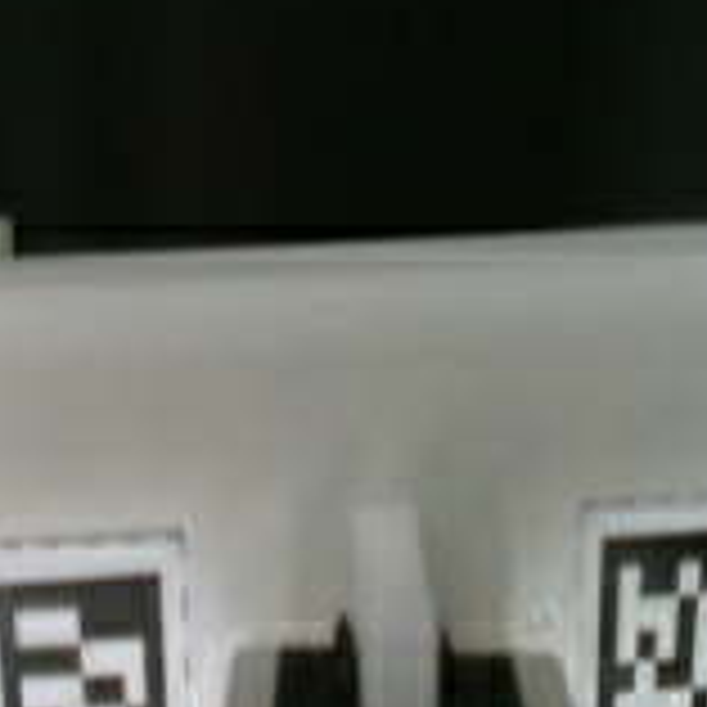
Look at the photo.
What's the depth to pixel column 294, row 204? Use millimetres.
150 millimeters
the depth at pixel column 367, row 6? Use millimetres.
145 millimeters
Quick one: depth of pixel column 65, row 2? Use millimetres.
143 millimeters
